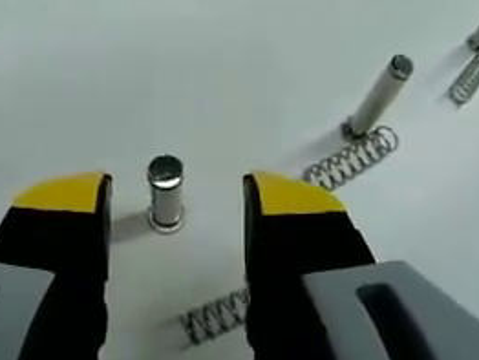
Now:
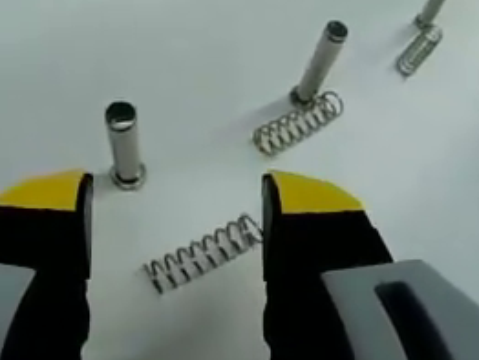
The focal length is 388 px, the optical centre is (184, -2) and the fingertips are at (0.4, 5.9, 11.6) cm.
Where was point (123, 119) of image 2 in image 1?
[168, 177]
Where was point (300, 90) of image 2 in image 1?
[354, 123]
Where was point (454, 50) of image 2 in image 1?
out of view
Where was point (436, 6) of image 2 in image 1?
out of view
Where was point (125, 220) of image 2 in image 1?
[161, 263]
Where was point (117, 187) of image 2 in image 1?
[154, 230]
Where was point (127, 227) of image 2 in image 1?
[163, 271]
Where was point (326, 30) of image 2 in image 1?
[390, 65]
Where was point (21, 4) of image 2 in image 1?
[48, 14]
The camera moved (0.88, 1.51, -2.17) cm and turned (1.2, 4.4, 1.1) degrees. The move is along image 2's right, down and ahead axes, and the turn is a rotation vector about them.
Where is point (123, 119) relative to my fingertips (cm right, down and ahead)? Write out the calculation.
Match in image 1: (168, 177)
Lens distortion: too large to triangulate
Estimated depth ~ 13.2 cm
Right of the camera ~ -2.2 cm
Down from the camera ~ 4.3 cm
From the fingertips = (right, down, depth) - fingertips = (-2.2, 4.3, 13.2) - (0.4, 5.9, 11.6) = (-2.6, -1.6, 1.6) cm
Would the fingertips close on that exact spot? no
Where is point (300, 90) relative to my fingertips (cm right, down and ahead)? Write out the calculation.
Match in image 1: (354, 123)
Lens distortion: too large to triangulate
Estimated depth ~ 20.2 cm
Right of the camera ~ 6.4 cm
Down from the camera ~ 5.0 cm
From the fingertips = (right, down, depth) - fingertips = (6.4, 5.0, 20.2) - (0.4, 5.9, 11.6) = (6.0, -0.9, 8.6) cm
Would the fingertips close on that exact spot? no
